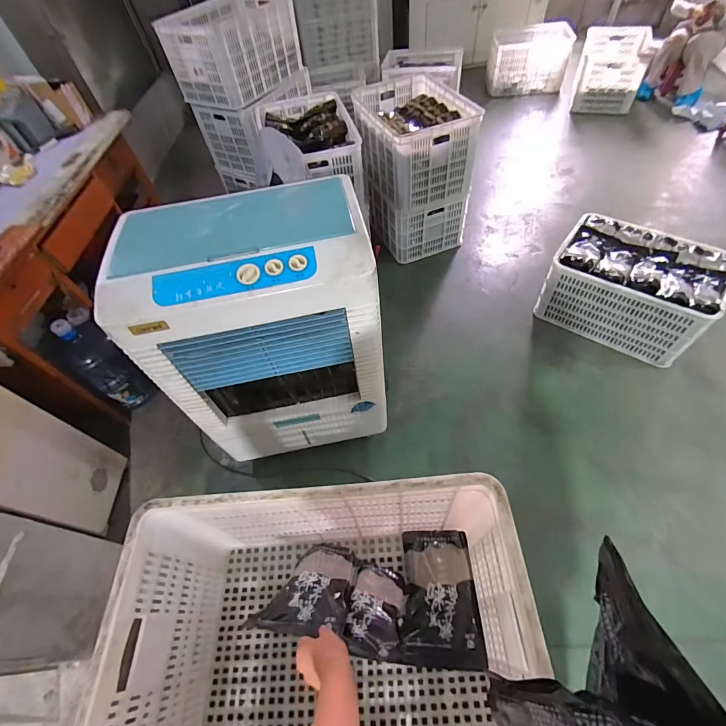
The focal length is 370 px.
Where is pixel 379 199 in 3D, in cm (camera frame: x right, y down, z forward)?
(9.3, -93.4, 214.9)

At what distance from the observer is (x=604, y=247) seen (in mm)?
1631

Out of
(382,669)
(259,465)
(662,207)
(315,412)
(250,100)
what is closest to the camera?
(382,669)

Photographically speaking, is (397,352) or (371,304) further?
(397,352)

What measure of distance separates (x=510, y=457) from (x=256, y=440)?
0.936m

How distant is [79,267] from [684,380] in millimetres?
2533

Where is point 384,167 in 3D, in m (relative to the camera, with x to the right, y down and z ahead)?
(0.108, -0.977, 1.885)

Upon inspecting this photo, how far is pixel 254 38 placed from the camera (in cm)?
195.6

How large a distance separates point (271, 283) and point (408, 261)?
57.41 inches

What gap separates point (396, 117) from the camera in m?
1.947

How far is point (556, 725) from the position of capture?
12.59 inches

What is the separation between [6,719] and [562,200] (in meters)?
3.445

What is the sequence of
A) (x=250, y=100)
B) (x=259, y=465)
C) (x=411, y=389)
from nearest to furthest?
(x=259, y=465), (x=411, y=389), (x=250, y=100)

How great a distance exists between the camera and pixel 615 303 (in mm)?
1573

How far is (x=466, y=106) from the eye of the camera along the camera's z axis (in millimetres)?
1745

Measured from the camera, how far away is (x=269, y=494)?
61.1cm

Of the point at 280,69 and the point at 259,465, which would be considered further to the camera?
the point at 280,69

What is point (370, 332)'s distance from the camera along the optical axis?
97.8cm

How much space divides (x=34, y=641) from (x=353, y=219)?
139.0cm

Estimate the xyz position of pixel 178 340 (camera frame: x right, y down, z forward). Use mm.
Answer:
(-436, -53, 883)

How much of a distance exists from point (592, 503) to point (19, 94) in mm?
2812

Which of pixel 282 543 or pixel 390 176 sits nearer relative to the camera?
pixel 282 543

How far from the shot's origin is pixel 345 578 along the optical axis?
2.535 feet
